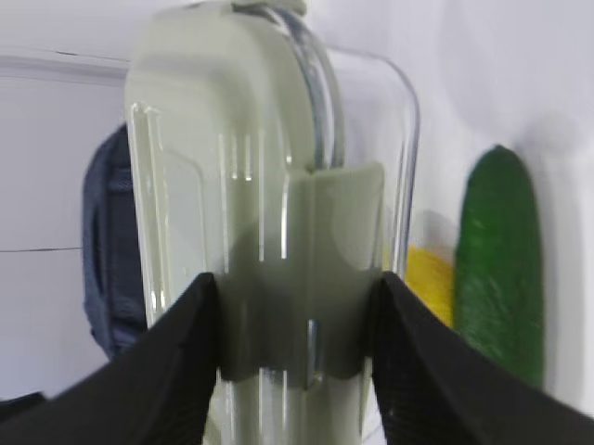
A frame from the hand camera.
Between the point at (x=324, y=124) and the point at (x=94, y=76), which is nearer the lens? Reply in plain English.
The nearer to the camera, of the point at (x=94, y=76) and the point at (x=324, y=124), is the point at (x=324, y=124).
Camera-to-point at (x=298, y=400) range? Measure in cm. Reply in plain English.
The point at (x=298, y=400) is at a depth of 10 centimetres.
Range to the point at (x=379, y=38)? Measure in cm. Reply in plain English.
In camera coordinates, the point at (x=379, y=38) has a depth of 35 centimetres.
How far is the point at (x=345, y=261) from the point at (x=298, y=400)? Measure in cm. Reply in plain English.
A straight line from the point at (x=345, y=261) to the point at (x=298, y=400) would be 3 centimetres long.
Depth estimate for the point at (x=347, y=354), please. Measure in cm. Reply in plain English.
The point at (x=347, y=354) sits 10 centimetres from the camera.
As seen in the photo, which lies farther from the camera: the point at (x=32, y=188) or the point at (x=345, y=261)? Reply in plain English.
Of the point at (x=32, y=188) and the point at (x=345, y=261), the one with the larger depth is the point at (x=32, y=188).
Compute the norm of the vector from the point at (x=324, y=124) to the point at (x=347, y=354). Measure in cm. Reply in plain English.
The distance separating the point at (x=324, y=124) and the point at (x=347, y=354) is roughly 5 centimetres.
